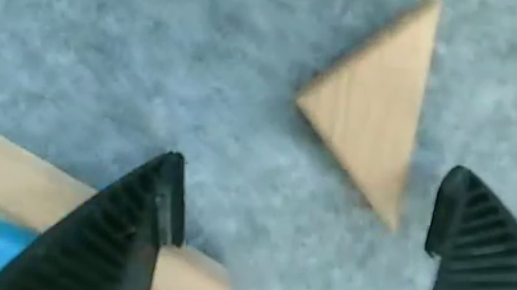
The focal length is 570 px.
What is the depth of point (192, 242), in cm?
12.4
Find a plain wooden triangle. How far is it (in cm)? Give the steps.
Pixel: (380, 99)
Opposite edges: (301, 89), (419, 112)
Size in the image = sqrt((419 - 301)^2 + (112 - 89)^2) = 120 px
Physical size ≈ 2.3 cm
Depth = focal length * physical size / size in the image = 570 * 2.3 / 120 = 10.9 cm
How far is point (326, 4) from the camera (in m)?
0.119
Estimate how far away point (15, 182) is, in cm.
11.4
